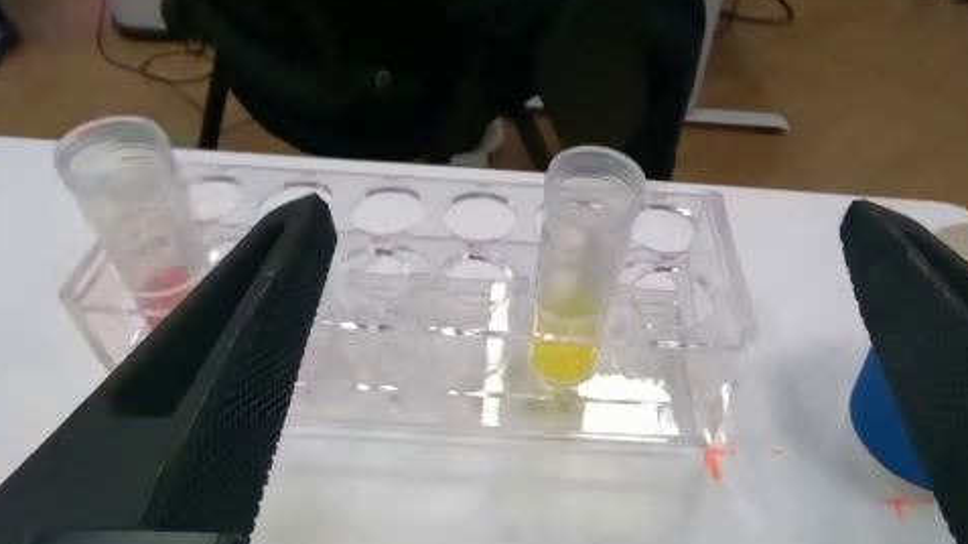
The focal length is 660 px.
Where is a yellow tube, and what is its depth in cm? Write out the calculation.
Position in the image: (585, 273)
Endpoints: (539, 262), (620, 269)
Apparent span = sqrt((620 - 539)^2 + (269 - 262)^2) = 81 px
True span: about 2.6 cm
Distance = focal length * true span / apparent span = 660 * 2.6 / 81 = 21.2 cm
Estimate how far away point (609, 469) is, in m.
0.263
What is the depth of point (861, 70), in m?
2.007
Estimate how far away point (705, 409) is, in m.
0.278
